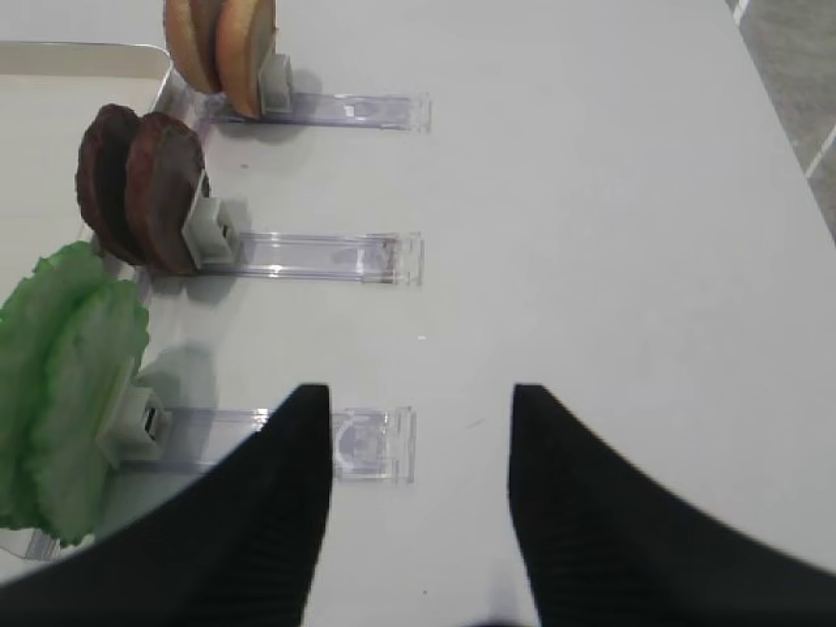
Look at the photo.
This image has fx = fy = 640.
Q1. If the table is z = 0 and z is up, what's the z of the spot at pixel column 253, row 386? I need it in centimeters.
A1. 0.0 cm

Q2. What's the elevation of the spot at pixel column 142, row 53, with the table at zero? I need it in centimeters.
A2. 1.9 cm

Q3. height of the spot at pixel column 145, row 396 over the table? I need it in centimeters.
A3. 4.0 cm

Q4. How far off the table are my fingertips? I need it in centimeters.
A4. 20.4 cm

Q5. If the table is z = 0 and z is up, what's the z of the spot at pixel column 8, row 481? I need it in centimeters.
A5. 8.7 cm

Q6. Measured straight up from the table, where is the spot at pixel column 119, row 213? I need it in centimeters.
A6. 6.4 cm

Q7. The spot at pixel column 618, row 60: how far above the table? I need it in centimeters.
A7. 0.0 cm

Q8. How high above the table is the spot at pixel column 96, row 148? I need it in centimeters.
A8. 9.1 cm

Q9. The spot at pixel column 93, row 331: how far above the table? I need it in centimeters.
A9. 8.6 cm

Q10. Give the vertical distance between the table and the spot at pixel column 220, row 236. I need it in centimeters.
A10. 2.7 cm

